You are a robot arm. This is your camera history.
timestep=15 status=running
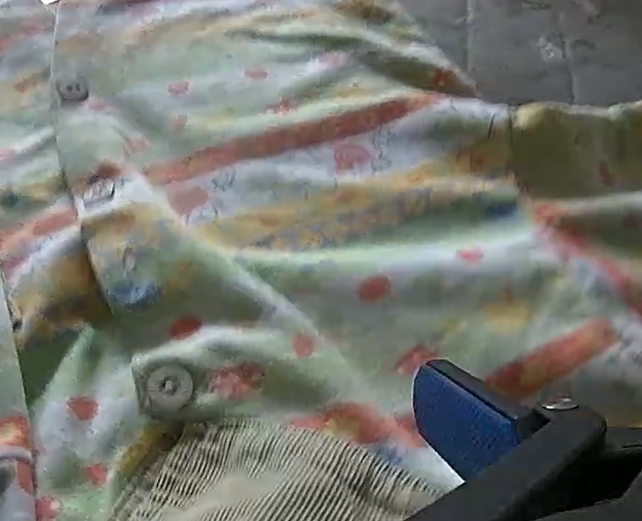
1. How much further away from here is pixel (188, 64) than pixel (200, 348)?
10.4 centimeters.
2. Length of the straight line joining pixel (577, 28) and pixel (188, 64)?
22.0 centimeters.
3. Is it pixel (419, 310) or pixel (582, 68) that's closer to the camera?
Pixel (419, 310).
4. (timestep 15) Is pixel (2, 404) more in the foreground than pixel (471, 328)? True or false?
True.
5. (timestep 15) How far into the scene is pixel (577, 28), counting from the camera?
34.8 centimeters.
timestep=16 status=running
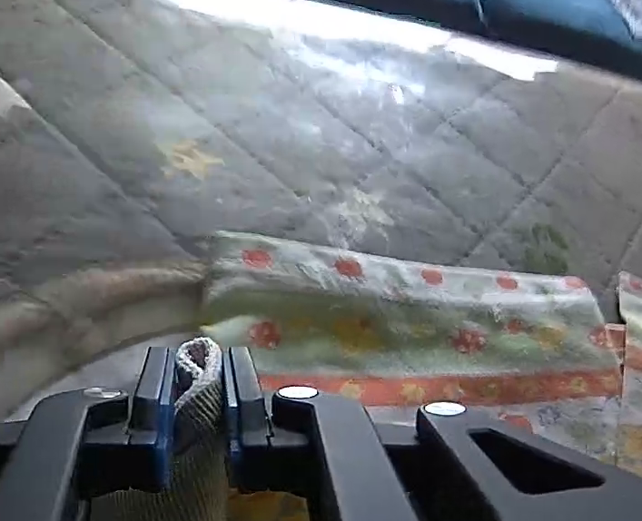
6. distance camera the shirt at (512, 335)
25.1 centimeters.
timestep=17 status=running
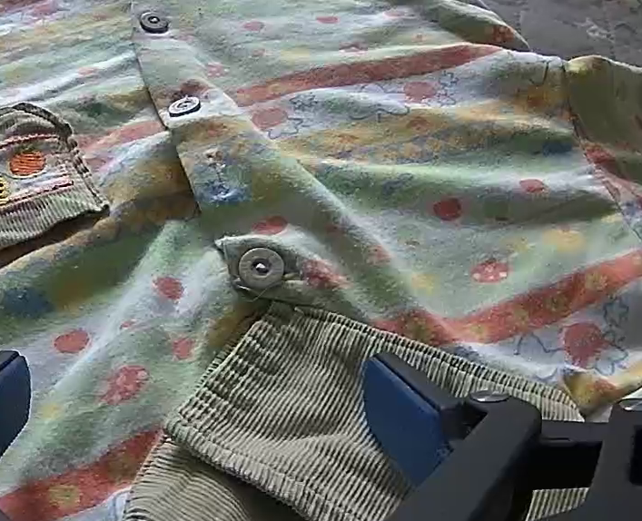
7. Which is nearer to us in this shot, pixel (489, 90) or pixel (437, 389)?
Pixel (437, 389).
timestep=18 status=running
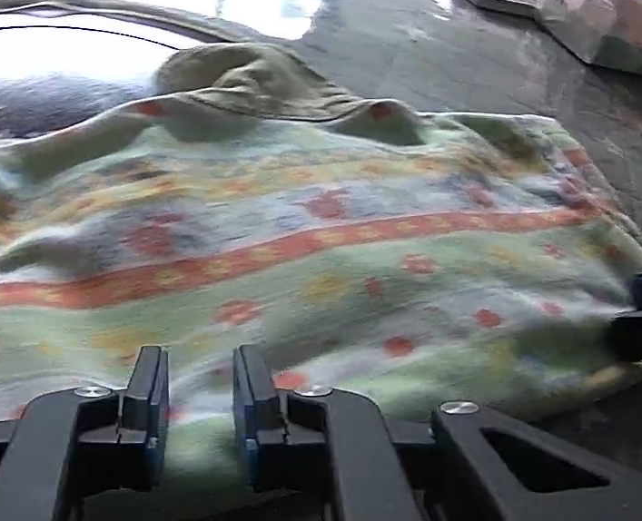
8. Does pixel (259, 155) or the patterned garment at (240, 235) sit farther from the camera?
Pixel (259, 155).
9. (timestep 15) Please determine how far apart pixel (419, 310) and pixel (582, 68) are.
19.0 centimeters.
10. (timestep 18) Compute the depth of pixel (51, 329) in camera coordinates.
17.3 centimeters.
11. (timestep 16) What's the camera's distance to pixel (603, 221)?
31.8 centimeters.
